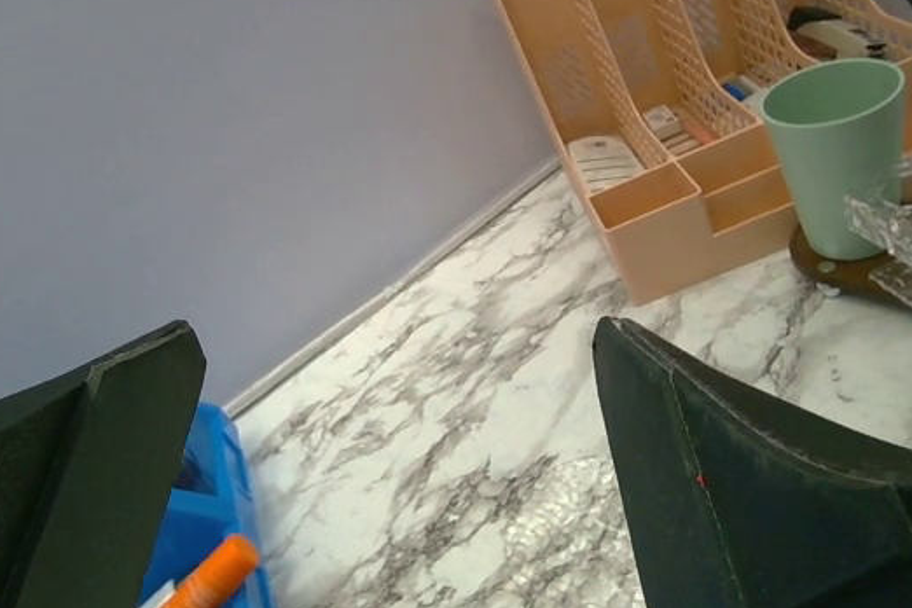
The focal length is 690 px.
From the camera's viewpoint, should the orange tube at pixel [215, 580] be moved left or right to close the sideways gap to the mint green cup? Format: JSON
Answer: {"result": "right"}
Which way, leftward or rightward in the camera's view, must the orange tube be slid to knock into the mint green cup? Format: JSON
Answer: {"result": "rightward"}
